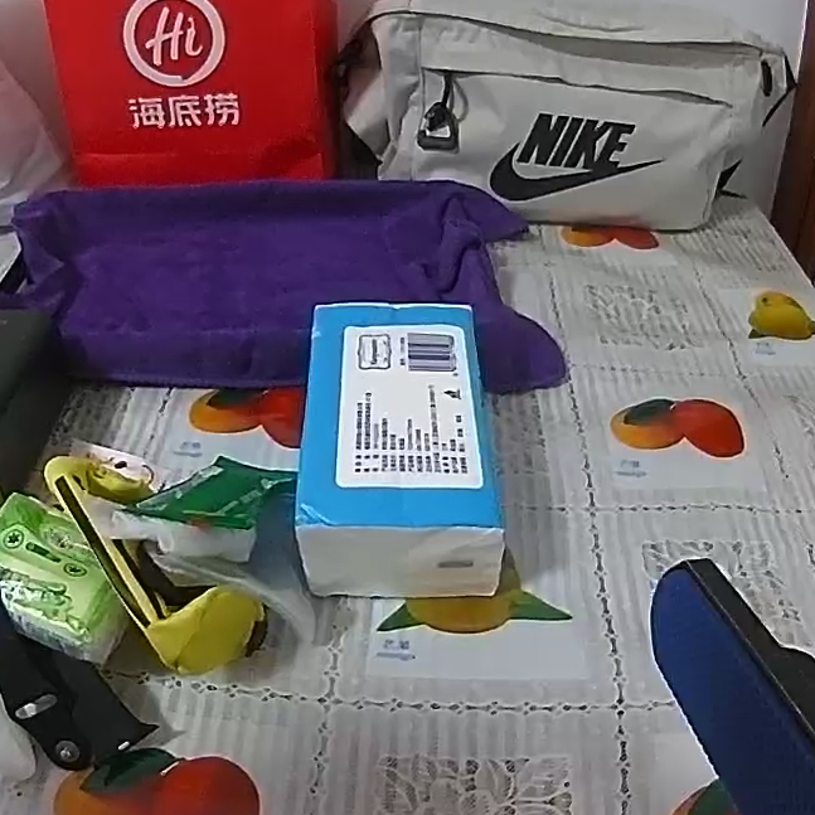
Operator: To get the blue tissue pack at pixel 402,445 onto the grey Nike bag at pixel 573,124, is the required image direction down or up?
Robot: up
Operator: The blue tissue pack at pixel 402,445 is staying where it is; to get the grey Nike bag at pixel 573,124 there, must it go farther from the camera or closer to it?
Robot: closer
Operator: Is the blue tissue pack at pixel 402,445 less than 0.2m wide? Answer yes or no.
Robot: yes
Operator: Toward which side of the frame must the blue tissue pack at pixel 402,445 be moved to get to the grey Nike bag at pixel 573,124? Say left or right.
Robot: right
